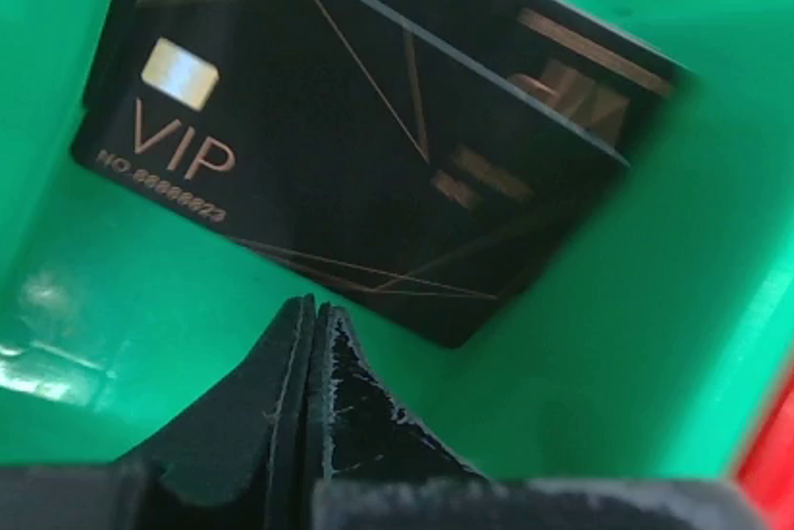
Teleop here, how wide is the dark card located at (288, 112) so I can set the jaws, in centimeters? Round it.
5 cm
